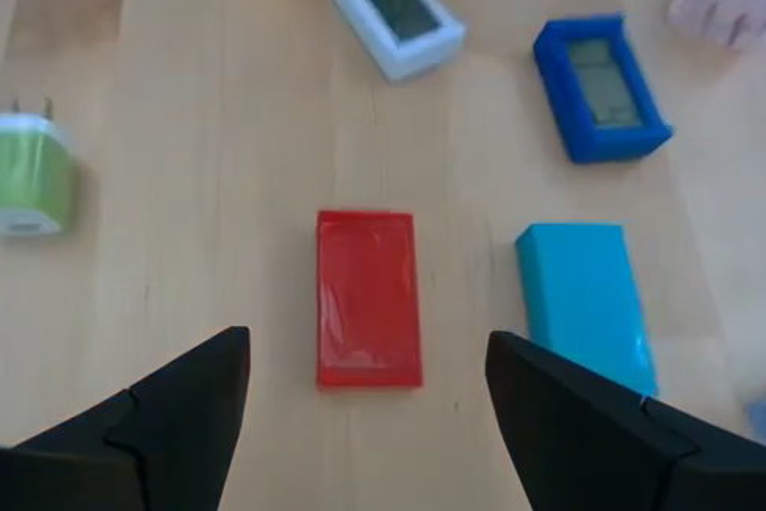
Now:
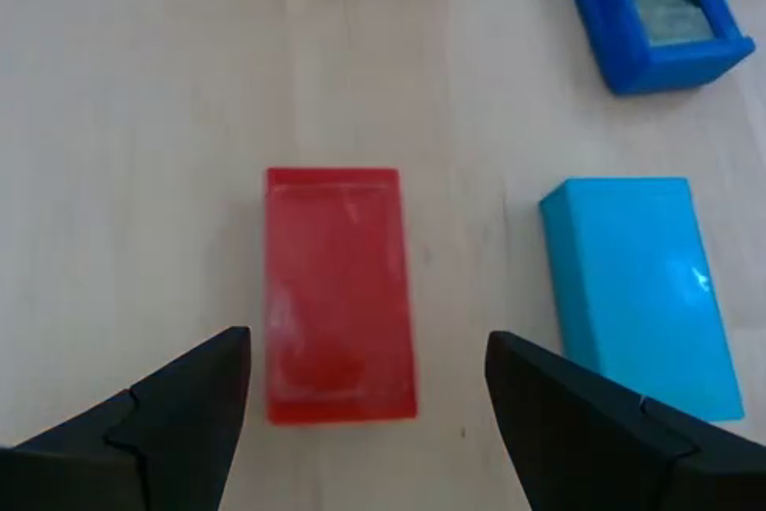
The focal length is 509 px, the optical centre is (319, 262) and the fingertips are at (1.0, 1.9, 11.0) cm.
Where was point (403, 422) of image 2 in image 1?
[412, 390]
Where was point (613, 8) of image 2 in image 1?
[572, 101]
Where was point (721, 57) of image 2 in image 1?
[649, 138]
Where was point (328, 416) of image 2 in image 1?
[358, 382]
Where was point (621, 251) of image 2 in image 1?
[571, 276]
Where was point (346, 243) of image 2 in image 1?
[374, 265]
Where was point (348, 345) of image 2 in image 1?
[374, 334]
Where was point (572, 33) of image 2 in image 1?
[544, 119]
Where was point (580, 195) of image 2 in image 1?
[542, 235]
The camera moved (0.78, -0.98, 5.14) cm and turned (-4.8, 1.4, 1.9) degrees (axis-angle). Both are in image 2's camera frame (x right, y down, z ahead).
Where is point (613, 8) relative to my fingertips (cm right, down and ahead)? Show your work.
Match in image 1: (572, 101)
Lens distortion: small
With the camera's turn undone = (572, 101) rotated by (4.8, -1.4, -1.9) degrees = (558, 47)
Parallax in x = 558 - 613 = -55 px
Pixels from centre = 558 - 319 = 239 px
Depth = (focal length × move right - pixels from centre × move ahead) / parallax = (509 × 0.78 - 239 × 5.14) / (-55) = (397.02 - 1228.46) / (-55) = -831.44 / (-55) = 15.1 cm
Right of the camera = (x - centre x) × depth / focal length = (613 - 319) × 15.1 / 509 = 8.7 cm
Down from the camera = (y - centre y) × depth / focal length = (8 - 262) × 15.1 / 509 = -7.5 cm
Offset = (right, down, depth) - fingertips = (8.7, -7.5, 15.1) - (1.0, 1.9, 11.0) = (7.7, -9.4, 4.1) cm
Between the fingers? no
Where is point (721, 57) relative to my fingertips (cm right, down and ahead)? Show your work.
Match in image 1: (649, 138)
Lens distortion: small
With the camera's turn undone = (649, 138) rotated by (4.8, -1.4, -1.9) degrees = (635, 83)
Parallax in x = 635 - 721 = -86 px
Pixels from centre = 635 - 319 = 316 px
Depth = (focal length × move right - pixels from centre × move ahead) / parallax = (509 × 0.78 - 316 × 5.14) / (-86) = (397.02 - 1624.24) / (-86) = -1227.22 / (-86) = 14.3 cm
Right of the camera ≈ 11.5 cm
Down from the camera ≈ -5.8 cm
Offset = (right, down, depth) - fingertips = (11.5, -5.8, 14.3) - (1.0, 1.9, 11.0) = (10.5, -7.7, 3.3) cm
Between the fingers? no
